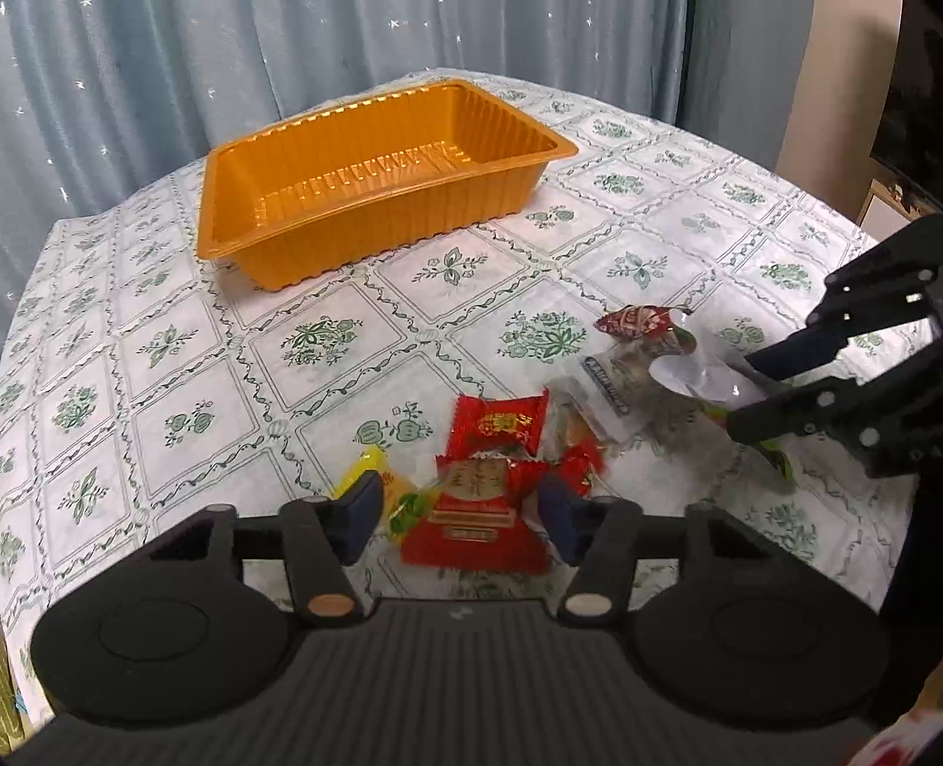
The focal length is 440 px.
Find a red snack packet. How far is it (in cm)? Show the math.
Location: (482, 423)
Endpoints: (452, 425), (543, 422)
Size in the image = sqrt((543 - 452)^2 + (425 - 422)^2) = 91 px
Physical size ≈ 4.4 cm
Depth = focal length * physical size / size in the image = 440 * 4.4 / 91 = 21.3 cm
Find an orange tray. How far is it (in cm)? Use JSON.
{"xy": [309, 195], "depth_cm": 38.2}
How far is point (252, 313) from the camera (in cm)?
28.8
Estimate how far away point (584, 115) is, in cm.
46.2
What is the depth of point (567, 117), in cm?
46.9
